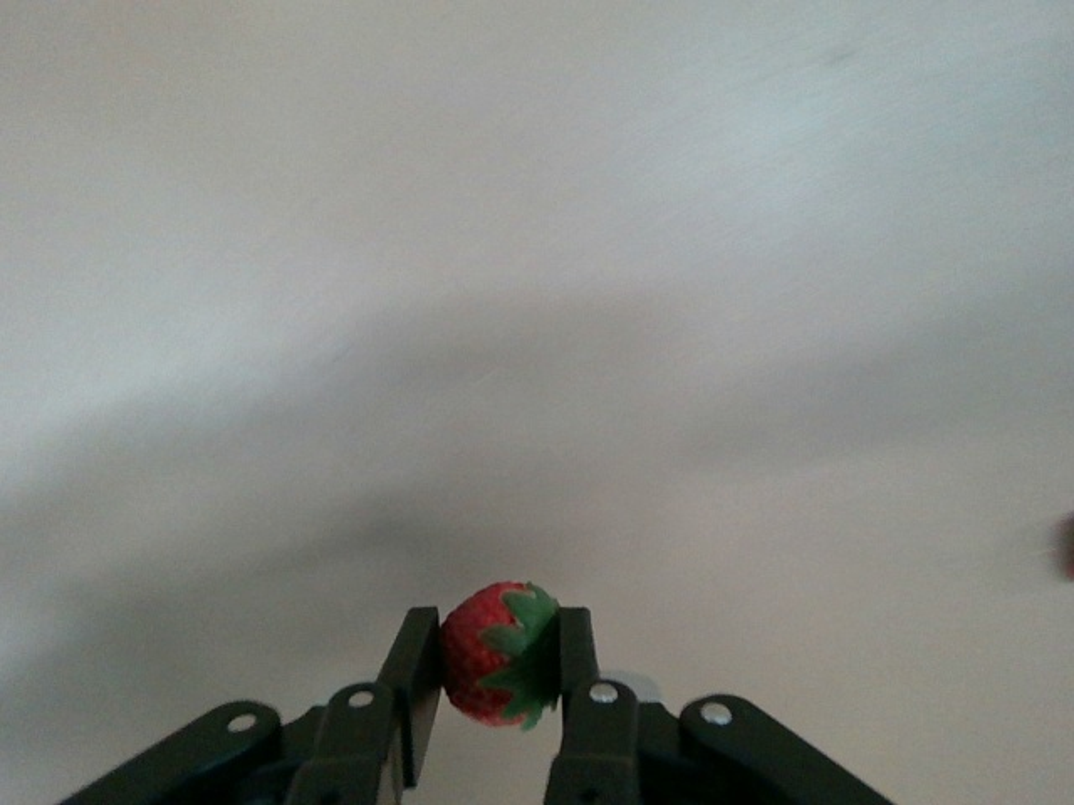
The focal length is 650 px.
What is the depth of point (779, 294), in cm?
25.4
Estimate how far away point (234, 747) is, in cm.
10.2
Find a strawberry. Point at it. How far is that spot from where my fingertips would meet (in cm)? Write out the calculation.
Where the fingertips would meet: at (498, 641), depth ≈ 16.4 cm
Strawberry: at (497, 638), depth ≈ 14.3 cm
Forward = object depth − fingertip depth = 14.3 − 16.4 = -2.1 cm
Right of the fingertips ≈ 0.1 cm
Down from the fingertips ≈ -0.8 cm
Total distance = √(forward² + right² + down²) = √((-2.1)² + 0.1² + (-0.8)²) = 2.2 cm
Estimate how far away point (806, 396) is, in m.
0.263
